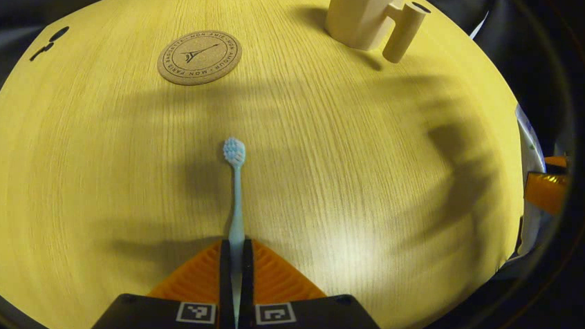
### Which object, the beige cup seen at (x=361, y=17) or the pale blue toothbrush seen at (x=236, y=218), has more distance to the camera?
The beige cup.

### What depth would a depth sensor at the camera report for the wooden desktop seen at (x=87, y=171)? Report lengths in cm.
Approx. 13.1 centimetres.

### Guess how far the round cork coaster seen at (x=200, y=57) is from the lens. Report lengths in cm.
Approx. 18.5 centimetres.

### Which one is closer to the lens, the spot at (x=295, y=48) or the spot at (x=288, y=119), in this image?
The spot at (x=288, y=119).

### Find the distance between the spot at (x=75, y=126) and the camera. Report lengths in cm.
Approx. 13.9 centimetres.

